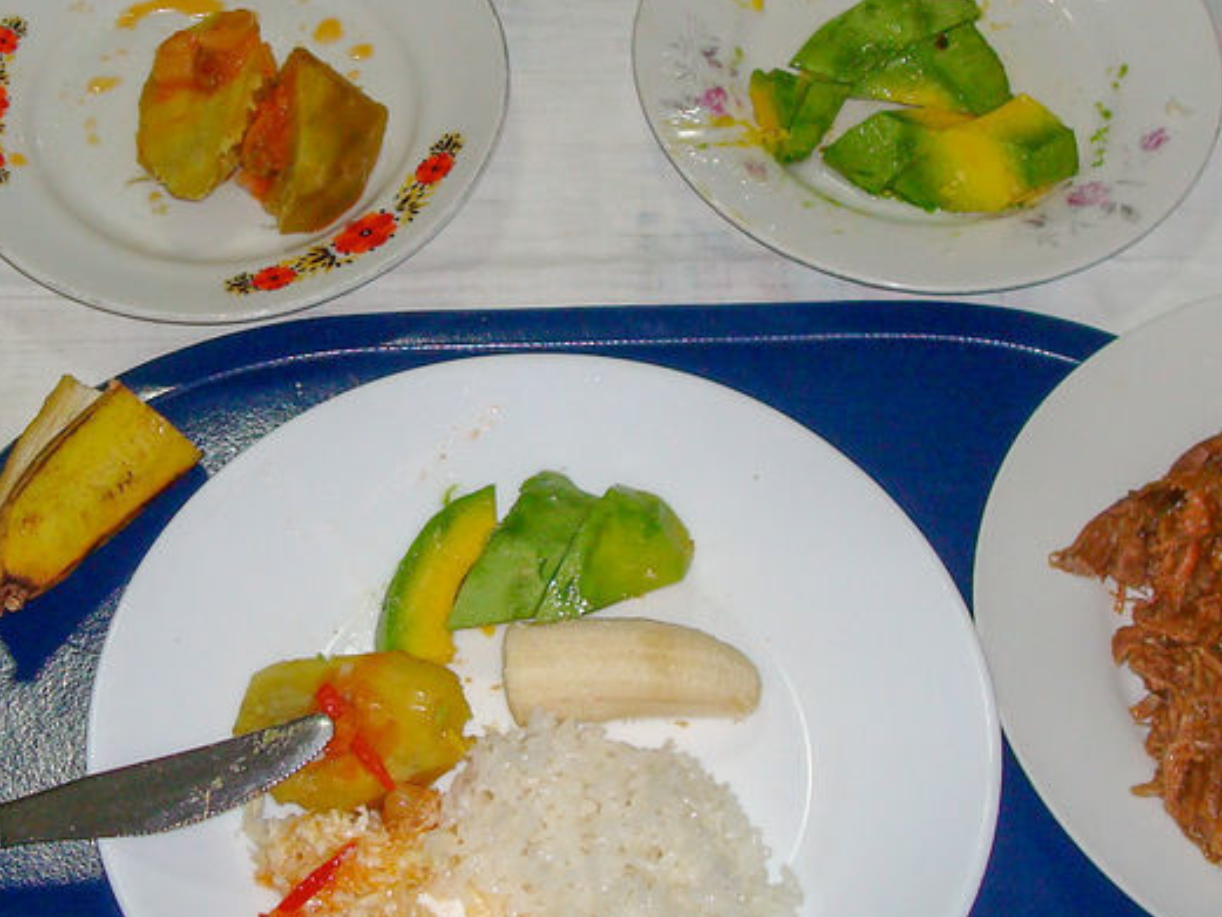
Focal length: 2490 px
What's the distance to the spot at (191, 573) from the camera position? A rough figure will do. 68 cm
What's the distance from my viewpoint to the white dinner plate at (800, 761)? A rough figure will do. 66 cm
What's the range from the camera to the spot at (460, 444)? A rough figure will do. 70 cm
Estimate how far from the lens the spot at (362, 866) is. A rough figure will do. 64 cm
